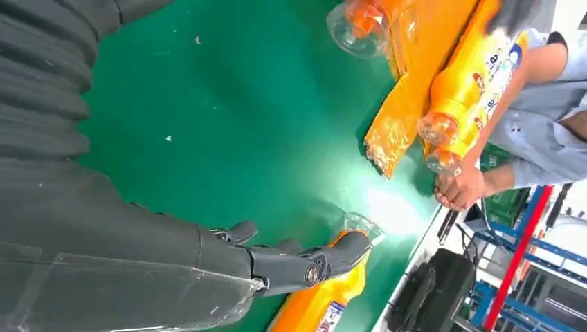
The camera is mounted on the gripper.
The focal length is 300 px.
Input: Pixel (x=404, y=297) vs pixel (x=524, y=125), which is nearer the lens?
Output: Out of pixel (x=404, y=297) and pixel (x=524, y=125), closest to the camera is pixel (x=404, y=297).
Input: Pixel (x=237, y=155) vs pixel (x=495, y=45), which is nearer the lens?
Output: Out of pixel (x=237, y=155) and pixel (x=495, y=45), closest to the camera is pixel (x=237, y=155).
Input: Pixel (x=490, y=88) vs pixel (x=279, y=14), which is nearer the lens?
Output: Out of pixel (x=490, y=88) and pixel (x=279, y=14), closest to the camera is pixel (x=279, y=14).
